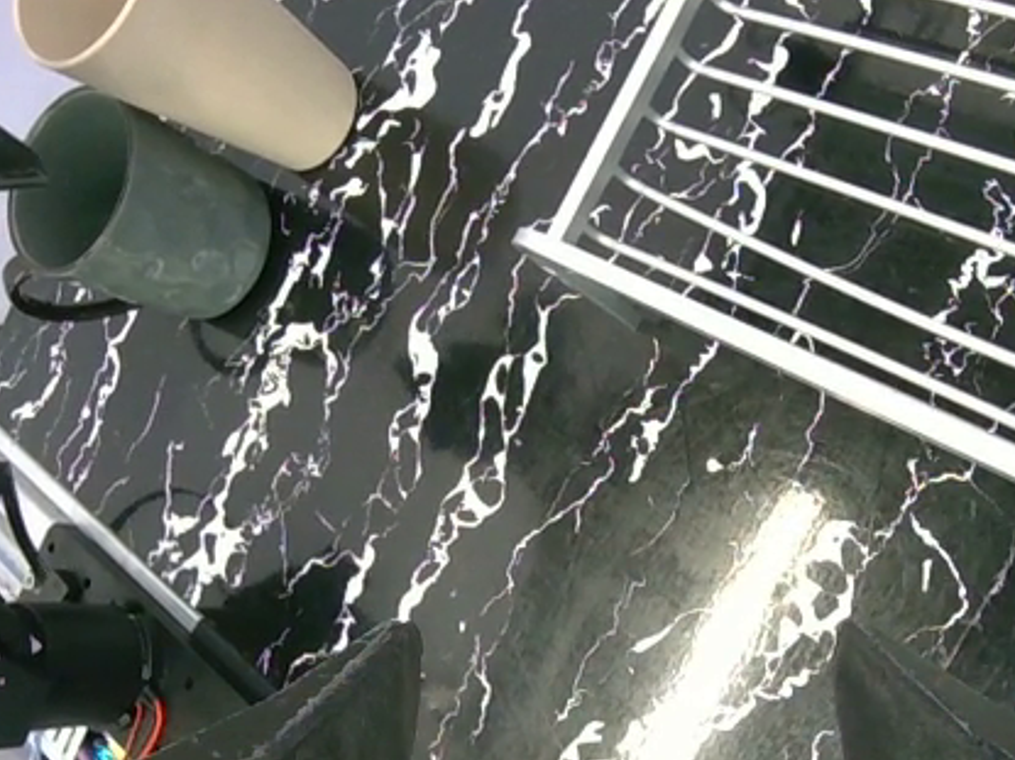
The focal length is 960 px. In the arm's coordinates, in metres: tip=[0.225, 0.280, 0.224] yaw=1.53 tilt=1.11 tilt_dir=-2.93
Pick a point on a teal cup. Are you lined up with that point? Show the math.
Teal cup: at (140, 218)
Spot straight below the gripper: (907, 668)
Offset right in the image ≈ -0.307 m
Offset up in the image ≈ 0.204 m
Image right, in the arm's axes = (cos(yaw), sin(yaw)) = (cos(1.53), sin(1.53)) = (0.041, 0.999)
Image up, in the arm's axes = (-sin(yaw), cos(yaw)) = (-0.999, 0.041)
Move = offset right × image right + offset up × image up = -0.307 × (0.041, 0.999) + 0.204 × (-0.999, 0.041) = (-0.216, -0.298) m
New position = tip + move = (0.225, 0.280) + (-0.216, -0.298) = (0.009, -0.018) m
Length of the move = √((-0.216)² + (-0.298)²) = 0.368 m
Lined up (within 0.02 m)? 0.368 ≥ 0.02, so no
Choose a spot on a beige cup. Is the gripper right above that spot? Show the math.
Beige cup: at (140, 10)
Spot straight below the gripper: (907, 668)
Offset right in the image ≈ -0.248 m
Offset up in the image ≈ 0.253 m
Image right, in the arm's axes = (cos(yaw), sin(yaw)) = (cos(1.53), sin(1.53)) = (0.041, 0.999)
Image up, in the arm's axes = (-sin(yaw), cos(yaw)) = (-0.999, 0.041)
Move = offset right × image right + offset up × image up = -0.248 × (0.041, 0.999) + 0.253 × (-0.999, 0.041) = (-0.263, -0.237) m
New position = tip + move = (0.225, 0.280) + (-0.263, -0.237) = (-0.038, 0.043) m
Length of the move = √((-0.263)² + (-0.237)²) = 0.354 m
Lined up (within 0.02 m)? 0.354 ≥ 0.02, so no
